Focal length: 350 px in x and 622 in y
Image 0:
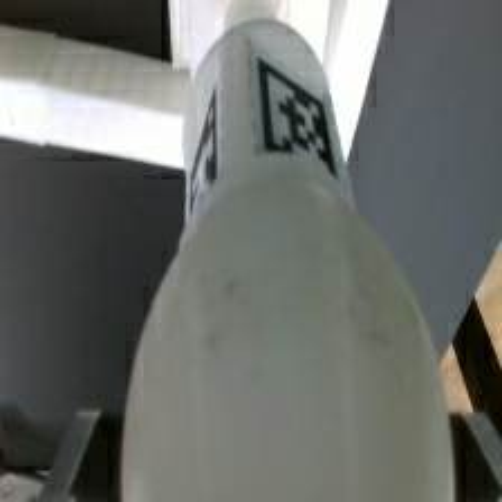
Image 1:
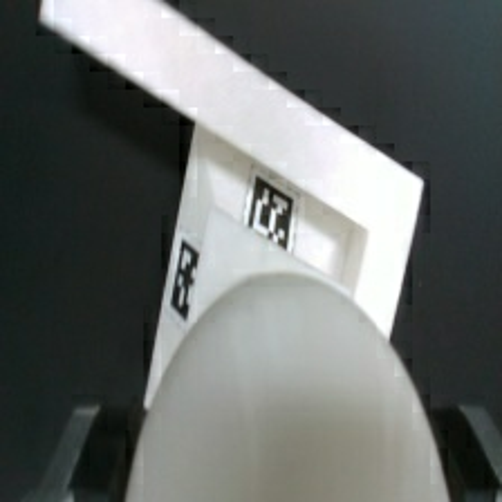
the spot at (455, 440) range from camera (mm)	79
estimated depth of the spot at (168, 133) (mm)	184
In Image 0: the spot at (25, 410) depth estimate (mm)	359
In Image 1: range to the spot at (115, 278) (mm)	188
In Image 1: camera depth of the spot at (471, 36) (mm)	188
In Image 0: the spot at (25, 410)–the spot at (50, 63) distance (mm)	247
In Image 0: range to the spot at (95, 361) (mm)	338
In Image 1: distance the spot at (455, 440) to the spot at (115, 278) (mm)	162
